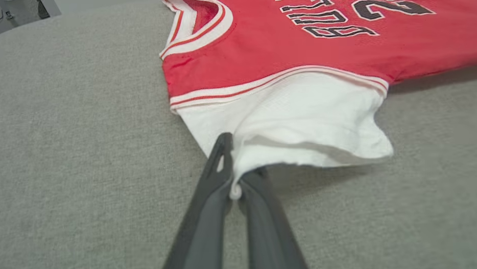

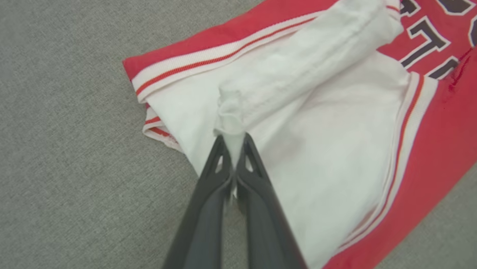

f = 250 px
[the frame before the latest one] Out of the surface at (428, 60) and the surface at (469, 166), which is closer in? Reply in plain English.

Closer: the surface at (469, 166)

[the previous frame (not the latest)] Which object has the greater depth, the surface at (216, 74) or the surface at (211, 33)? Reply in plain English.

That would be the surface at (211, 33).

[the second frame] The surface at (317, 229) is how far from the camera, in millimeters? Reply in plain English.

Maybe 143 mm.

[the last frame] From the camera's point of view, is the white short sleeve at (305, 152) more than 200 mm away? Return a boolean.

False

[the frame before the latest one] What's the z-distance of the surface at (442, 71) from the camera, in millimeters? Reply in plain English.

Roughly 210 mm.

